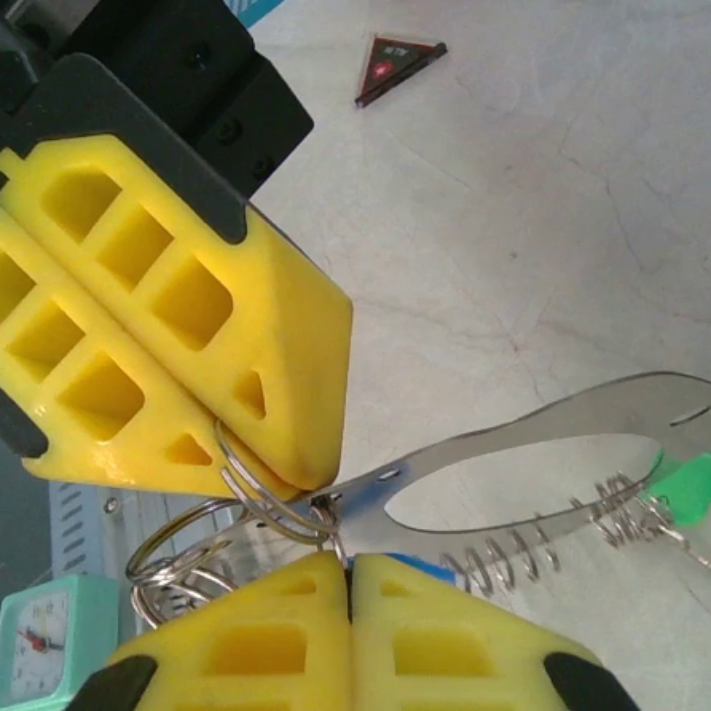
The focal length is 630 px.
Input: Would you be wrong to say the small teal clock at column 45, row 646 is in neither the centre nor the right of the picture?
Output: No.
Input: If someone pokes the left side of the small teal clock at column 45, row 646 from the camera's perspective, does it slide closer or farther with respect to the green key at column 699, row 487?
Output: Closer.
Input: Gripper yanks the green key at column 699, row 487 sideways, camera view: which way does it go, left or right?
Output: Left.
